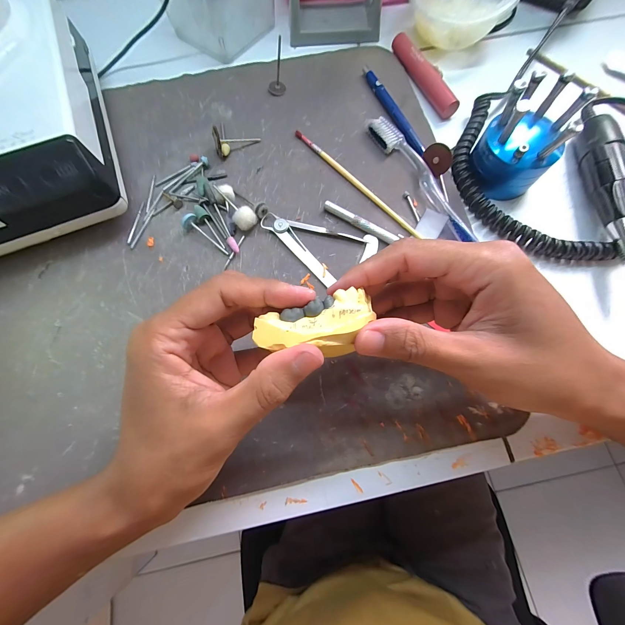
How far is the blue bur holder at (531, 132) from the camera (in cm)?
21.8
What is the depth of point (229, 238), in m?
0.230
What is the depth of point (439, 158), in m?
0.236
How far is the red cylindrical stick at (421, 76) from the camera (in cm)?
27.6
